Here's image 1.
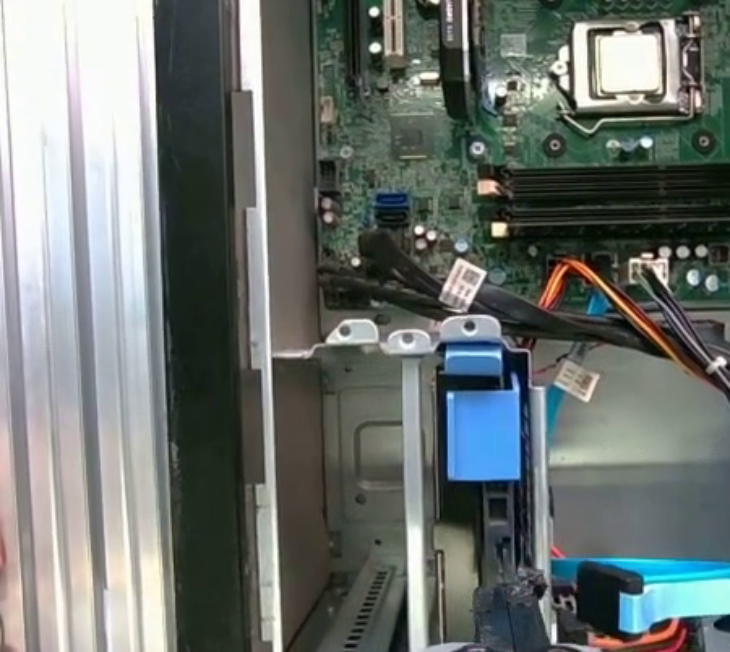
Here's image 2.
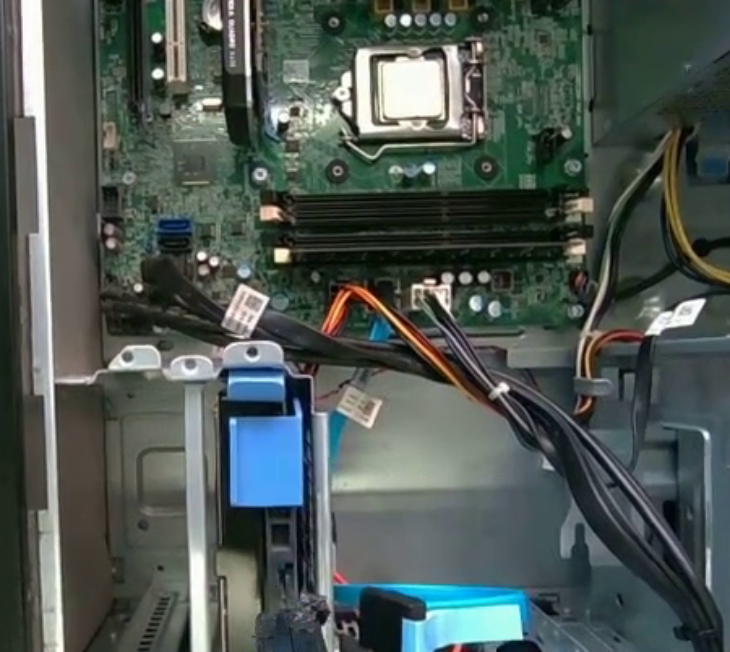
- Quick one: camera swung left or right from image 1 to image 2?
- Right.
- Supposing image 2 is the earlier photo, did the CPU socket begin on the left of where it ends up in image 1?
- Yes.
